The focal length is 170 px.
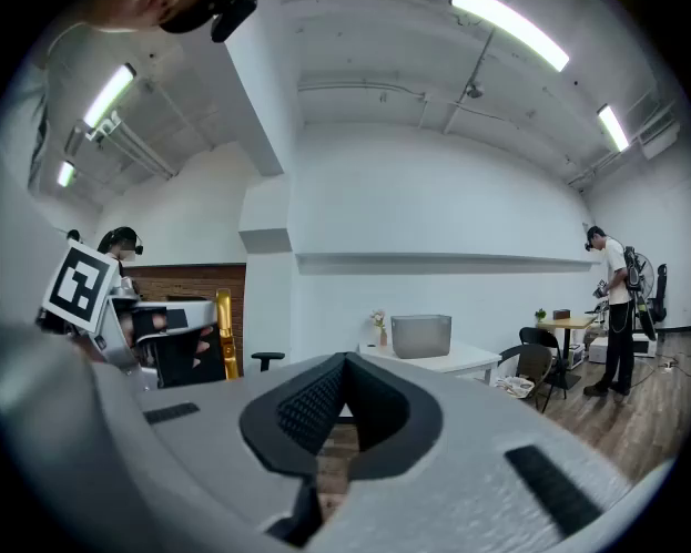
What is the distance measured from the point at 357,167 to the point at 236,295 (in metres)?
1.664

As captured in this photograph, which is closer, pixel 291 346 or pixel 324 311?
pixel 291 346

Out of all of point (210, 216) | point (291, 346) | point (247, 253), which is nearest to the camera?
point (291, 346)

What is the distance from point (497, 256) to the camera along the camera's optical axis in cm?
130.7

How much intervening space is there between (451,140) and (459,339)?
7.511ft

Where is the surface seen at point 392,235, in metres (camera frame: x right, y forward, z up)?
(0.376, 1.296, 0.330)

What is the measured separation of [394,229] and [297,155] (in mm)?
1258

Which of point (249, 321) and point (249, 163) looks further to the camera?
point (249, 163)

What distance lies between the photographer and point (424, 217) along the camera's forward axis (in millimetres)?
1320

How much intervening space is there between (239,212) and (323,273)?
3.409 ft

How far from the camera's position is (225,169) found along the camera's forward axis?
1511mm

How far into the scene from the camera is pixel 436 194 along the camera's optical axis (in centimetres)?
135.9

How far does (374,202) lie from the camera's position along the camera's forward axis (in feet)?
4.424

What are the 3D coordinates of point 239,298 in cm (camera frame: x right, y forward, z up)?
(-98.6, 139.2, -21.2)

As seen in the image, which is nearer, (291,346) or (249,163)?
(291,346)

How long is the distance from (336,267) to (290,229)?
1.625 feet

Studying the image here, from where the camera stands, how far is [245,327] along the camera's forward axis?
1.165 m

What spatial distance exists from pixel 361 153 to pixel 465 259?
58.46 inches

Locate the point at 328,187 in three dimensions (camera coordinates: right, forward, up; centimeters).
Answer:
(-14.9, 138.1, 79.5)

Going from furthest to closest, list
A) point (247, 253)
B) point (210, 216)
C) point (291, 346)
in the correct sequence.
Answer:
point (210, 216)
point (247, 253)
point (291, 346)

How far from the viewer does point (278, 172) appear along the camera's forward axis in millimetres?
1215

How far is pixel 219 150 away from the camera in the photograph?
1.591 metres

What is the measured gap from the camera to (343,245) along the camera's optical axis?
1289 mm
